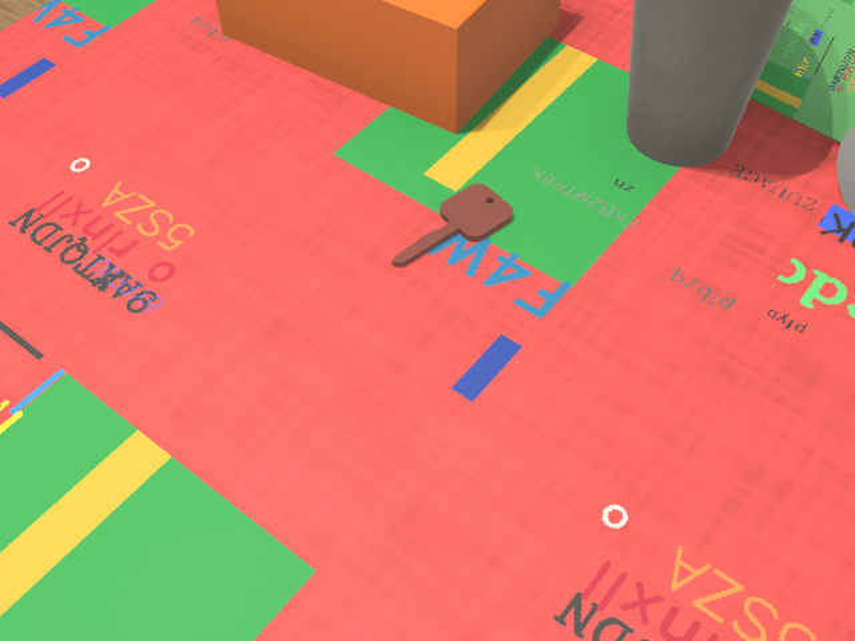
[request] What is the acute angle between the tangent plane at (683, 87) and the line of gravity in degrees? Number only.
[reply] 5
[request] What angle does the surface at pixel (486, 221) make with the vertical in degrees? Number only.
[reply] 89
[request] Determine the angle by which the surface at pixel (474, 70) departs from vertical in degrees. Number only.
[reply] 0
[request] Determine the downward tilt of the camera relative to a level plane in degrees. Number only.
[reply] 53
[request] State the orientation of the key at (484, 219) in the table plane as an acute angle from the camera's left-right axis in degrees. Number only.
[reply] 39
